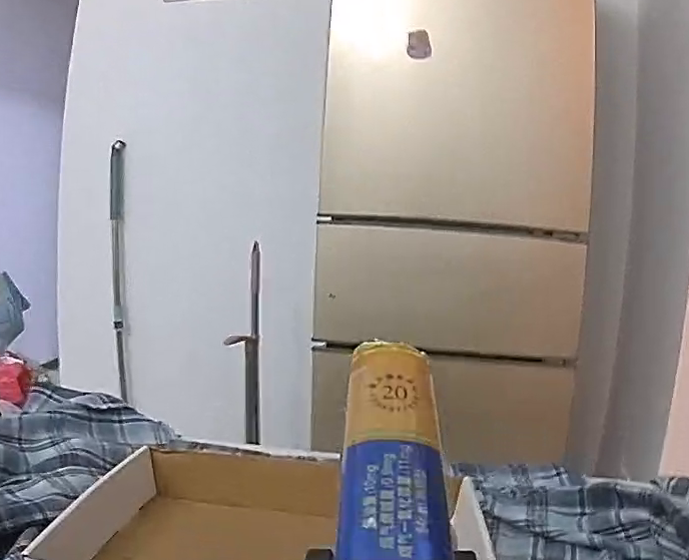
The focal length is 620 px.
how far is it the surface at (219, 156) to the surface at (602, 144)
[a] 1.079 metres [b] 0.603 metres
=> a
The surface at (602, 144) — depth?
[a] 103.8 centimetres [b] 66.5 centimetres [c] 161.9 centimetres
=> c
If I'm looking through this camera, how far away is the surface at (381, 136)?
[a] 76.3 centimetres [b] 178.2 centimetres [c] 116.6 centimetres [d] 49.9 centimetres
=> c
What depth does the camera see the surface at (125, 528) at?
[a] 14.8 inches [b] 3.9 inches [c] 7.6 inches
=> a
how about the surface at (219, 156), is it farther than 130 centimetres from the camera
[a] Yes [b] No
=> a
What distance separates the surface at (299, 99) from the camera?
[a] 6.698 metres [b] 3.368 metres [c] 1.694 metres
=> c
